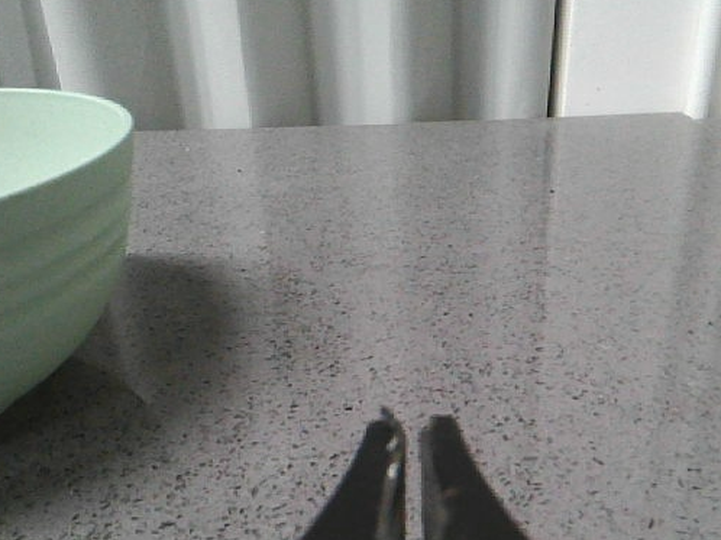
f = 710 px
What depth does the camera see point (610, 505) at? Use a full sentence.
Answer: From where the picture was taken, point (610, 505) is about 8.3 in away.
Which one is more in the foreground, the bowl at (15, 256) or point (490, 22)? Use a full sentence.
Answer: Out of the bowl at (15, 256) and point (490, 22), closest to the camera is the bowl at (15, 256).
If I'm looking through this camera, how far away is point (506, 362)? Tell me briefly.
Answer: Point (506, 362) appears at a camera distance of 11.2 in.
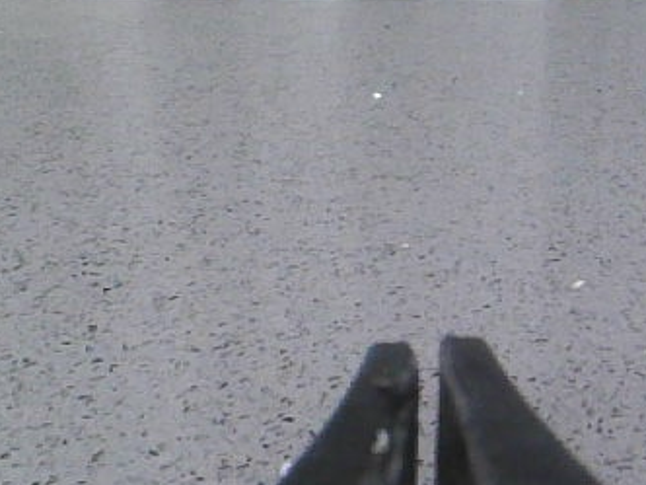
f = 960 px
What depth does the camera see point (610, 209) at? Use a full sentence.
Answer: From where the picture was taken, point (610, 209) is about 14.0 in away.
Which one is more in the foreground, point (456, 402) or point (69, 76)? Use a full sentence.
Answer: Out of point (456, 402) and point (69, 76), closest to the camera is point (456, 402).
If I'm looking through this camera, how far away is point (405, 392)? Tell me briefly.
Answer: Point (405, 392) appears at a camera distance of 3.8 in.
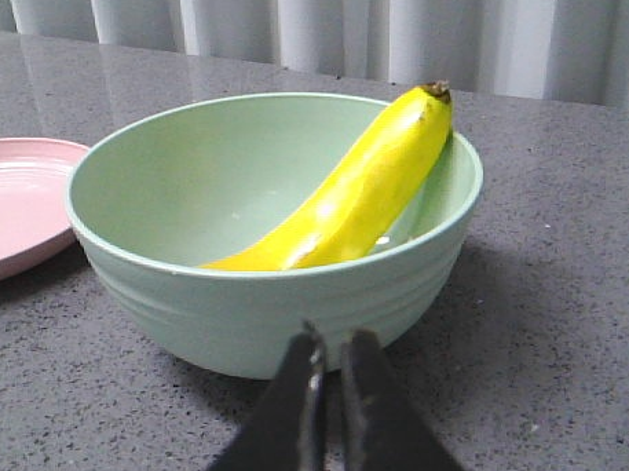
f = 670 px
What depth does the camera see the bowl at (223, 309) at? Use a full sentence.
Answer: From where the picture was taken, the bowl at (223, 309) is about 10.2 in away.
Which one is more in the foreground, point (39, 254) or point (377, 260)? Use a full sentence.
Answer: Out of point (39, 254) and point (377, 260), closest to the camera is point (377, 260).
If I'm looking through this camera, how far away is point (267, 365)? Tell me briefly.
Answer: Point (267, 365) appears at a camera distance of 11.2 in.
